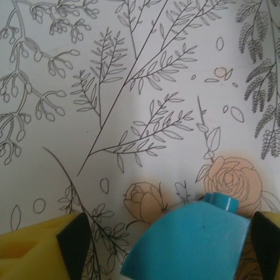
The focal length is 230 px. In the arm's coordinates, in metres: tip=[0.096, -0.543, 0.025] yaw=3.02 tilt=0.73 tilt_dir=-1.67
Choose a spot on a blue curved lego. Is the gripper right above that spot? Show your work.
Blue curved lego: pixel (193, 242)
Where the gripper would land: (170, 223)
Error right in the picture ≈ 0.007 m
Error up in the picture ≈ -0.003 m
Picture right, in the arm's axes = (cos(yaw), sin(yaw)) = (cos(3.02), sin(3.02)) = (-0.993, 0.121)
Picture up, in the arm's axes = (-sin(yaw), cos(yaw)) = (-0.121, -0.993)
Move = error right × picture right + error up × picture up = 0.007 × (-0.993, 0.121) + (-0.003) × (-0.121, -0.993) = (-0.007, 0.004) m
Target = tip + move = (0.096, -0.543) + (-0.007, 0.004) = (0.089, -0.539) m
Distance to move = √((-0.007)² + 0.004²) = 0.008 m
Lined up (within 0.02 m)? 0.008 < 0.02, so yes
